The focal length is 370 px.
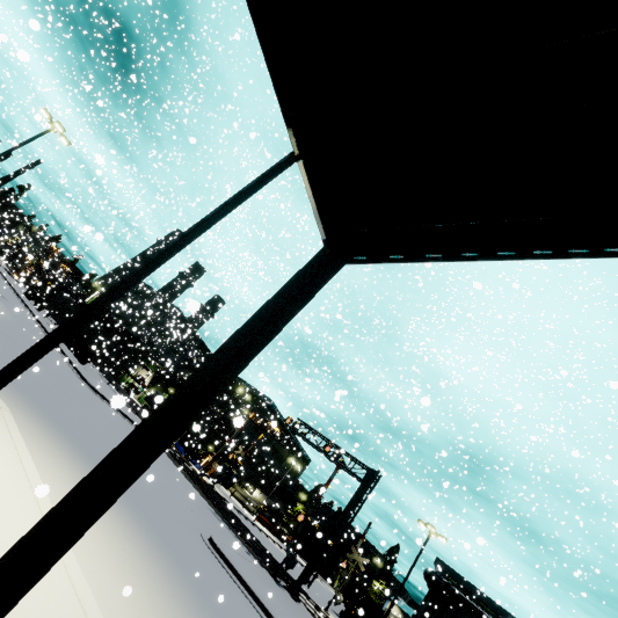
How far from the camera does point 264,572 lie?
70.4 feet

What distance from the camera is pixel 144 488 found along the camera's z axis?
603 inches

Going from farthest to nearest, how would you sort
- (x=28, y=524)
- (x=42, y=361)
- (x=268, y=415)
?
1. (x=268, y=415)
2. (x=42, y=361)
3. (x=28, y=524)

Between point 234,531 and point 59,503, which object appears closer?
point 59,503

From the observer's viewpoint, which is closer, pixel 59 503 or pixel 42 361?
pixel 59 503

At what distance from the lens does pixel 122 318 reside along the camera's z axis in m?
66.9

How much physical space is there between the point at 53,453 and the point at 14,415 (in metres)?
1.48

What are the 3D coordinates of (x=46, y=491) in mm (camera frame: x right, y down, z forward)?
(-3096, 2128, 4318)

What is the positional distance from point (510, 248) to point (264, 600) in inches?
679

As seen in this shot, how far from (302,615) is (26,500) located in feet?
62.9

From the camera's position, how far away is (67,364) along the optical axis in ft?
91.6

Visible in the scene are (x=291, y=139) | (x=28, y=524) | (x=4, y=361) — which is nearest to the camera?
(x=291, y=139)

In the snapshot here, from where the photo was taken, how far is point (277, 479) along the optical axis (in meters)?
74.1

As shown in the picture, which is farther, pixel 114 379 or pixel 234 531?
pixel 114 379

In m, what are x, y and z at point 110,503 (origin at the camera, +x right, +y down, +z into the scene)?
(-1.76, 1.71, 3.26)

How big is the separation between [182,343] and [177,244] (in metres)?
64.2

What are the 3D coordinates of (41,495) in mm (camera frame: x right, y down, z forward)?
(-3142, 2167, 4286)

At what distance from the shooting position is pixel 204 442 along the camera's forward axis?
184 ft

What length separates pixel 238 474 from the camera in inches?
2540

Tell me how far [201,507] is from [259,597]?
1078 centimetres

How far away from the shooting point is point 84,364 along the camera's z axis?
38.5m

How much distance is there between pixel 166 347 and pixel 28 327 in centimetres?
3824

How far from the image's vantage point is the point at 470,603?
37.2m
